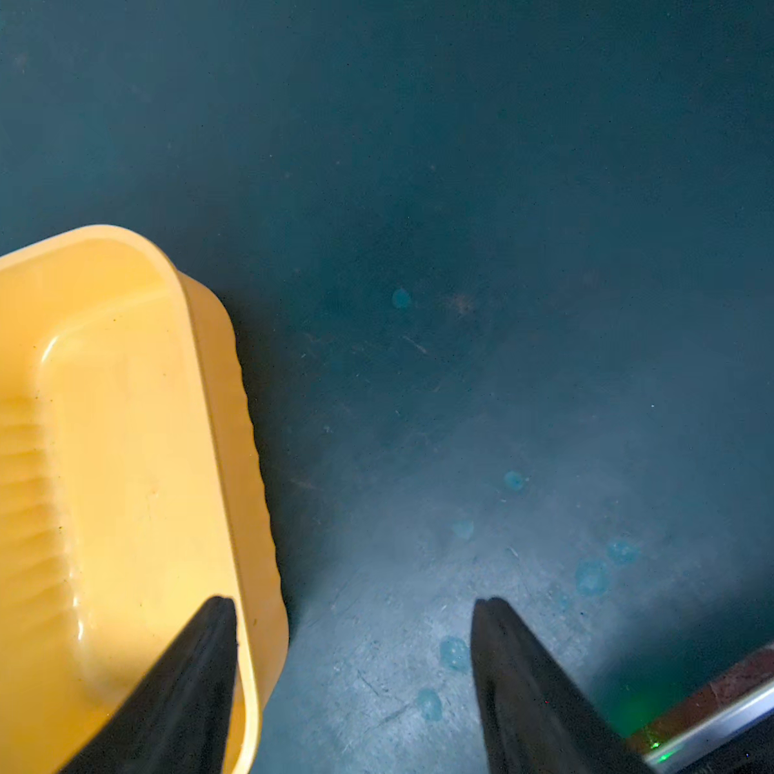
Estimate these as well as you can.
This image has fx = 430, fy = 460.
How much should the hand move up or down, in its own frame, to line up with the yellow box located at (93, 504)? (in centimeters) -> For the arm to point straight at the yellow box located at (93, 504), its up/down shift in the gripper's own frame is 9.7 centimetres down.
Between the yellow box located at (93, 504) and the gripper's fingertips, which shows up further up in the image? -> In the image, the yellow box located at (93, 504) appears further up.
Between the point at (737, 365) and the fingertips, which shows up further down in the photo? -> The fingertips are further down in the photo.
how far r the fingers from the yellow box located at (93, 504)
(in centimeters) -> The yellow box located at (93, 504) sits 23.7 centimetres from the gripper's fingertips.
